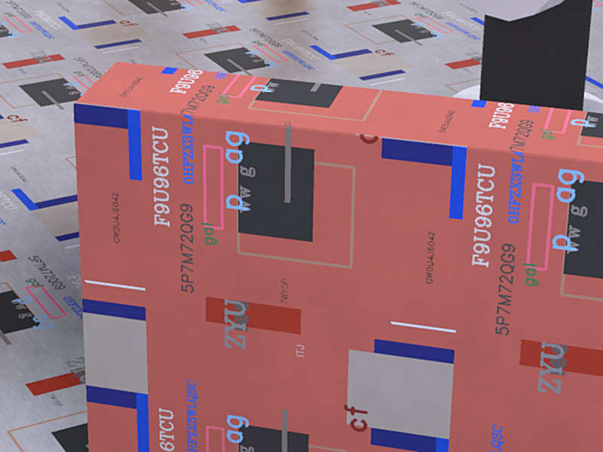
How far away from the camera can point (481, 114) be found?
80.5 centimetres

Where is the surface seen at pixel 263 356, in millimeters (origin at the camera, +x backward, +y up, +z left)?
(-843, -63, 18)

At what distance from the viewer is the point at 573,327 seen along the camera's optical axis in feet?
2.607

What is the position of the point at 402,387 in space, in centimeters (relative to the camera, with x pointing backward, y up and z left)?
(-83.1, -7.7, -4.8)

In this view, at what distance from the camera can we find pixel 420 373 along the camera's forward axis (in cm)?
82.5

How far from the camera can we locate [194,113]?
2.627ft

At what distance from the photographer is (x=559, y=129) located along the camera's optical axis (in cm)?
79.0

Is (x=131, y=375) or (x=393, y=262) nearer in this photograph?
(x=393, y=262)

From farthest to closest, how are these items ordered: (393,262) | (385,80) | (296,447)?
(385,80), (296,447), (393,262)

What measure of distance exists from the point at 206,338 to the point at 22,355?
200 millimetres

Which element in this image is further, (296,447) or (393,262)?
(296,447)

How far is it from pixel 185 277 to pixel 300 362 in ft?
0.225

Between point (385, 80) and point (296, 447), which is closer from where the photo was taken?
point (296, 447)

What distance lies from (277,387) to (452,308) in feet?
0.328

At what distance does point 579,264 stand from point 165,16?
82.8cm

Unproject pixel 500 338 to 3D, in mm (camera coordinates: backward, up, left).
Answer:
(-807, -52, -92)

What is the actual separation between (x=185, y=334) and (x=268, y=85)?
12.7 cm

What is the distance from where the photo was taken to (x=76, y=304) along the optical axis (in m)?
1.065

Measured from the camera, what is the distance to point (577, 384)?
0.807 m

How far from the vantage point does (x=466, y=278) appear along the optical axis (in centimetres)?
79.8

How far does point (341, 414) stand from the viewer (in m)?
0.846

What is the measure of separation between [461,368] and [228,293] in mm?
115

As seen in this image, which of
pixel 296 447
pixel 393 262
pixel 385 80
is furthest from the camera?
pixel 385 80
